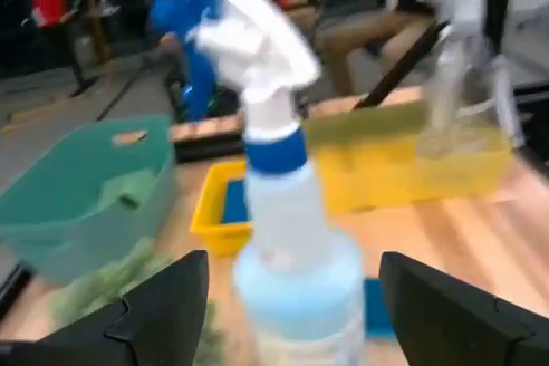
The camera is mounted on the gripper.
<question>To get my fingers lined up with the basket near (68, 232), which way and how far do I move sideways in cm? Just the number. Use signs: + is left.</question>
<answer>22.7</answer>
<question>how far ahead of the gripper tips is the basket near (68, 232) along its axis
[cm] Just the number.</question>
<answer>26.2</answer>
